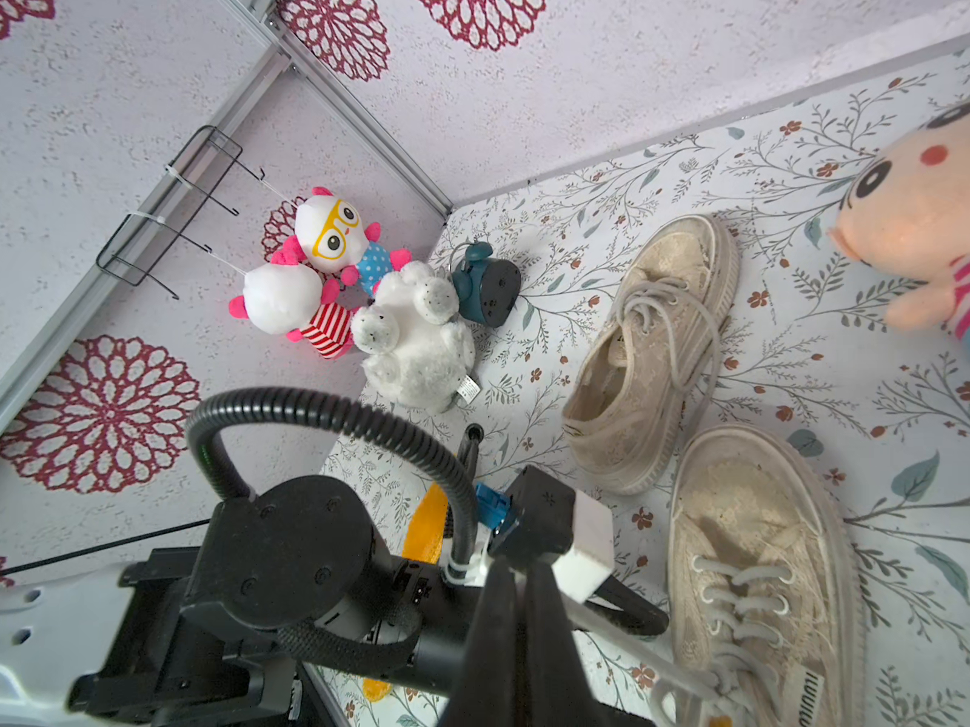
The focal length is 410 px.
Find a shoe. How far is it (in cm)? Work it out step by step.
Pixel: (641, 372)
Edge pixels: (598, 485), (719, 224)
Size in the image = √((719 - 598)² + (485 - 224)²) = 288 px
Real size ≈ 23.6 cm
Depth = focal length · real size / size in the image = 410 · 23.6 / 288 = 33.6 cm
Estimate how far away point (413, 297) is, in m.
0.522
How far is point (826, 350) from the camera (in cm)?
30.3
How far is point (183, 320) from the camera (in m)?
0.622
